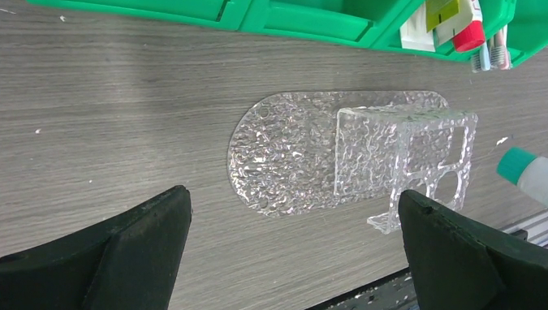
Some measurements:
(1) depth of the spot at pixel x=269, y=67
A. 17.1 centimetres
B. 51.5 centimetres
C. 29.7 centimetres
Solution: C. 29.7 centimetres
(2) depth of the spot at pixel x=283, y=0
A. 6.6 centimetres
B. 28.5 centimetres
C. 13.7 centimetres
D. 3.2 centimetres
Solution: B. 28.5 centimetres
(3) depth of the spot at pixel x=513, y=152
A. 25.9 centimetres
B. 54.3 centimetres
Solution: A. 25.9 centimetres
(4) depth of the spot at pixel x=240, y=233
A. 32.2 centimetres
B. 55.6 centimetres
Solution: A. 32.2 centimetres
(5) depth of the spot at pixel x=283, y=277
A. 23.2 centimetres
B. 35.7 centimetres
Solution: B. 35.7 centimetres
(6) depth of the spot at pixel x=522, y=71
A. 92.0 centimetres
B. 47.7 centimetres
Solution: B. 47.7 centimetres
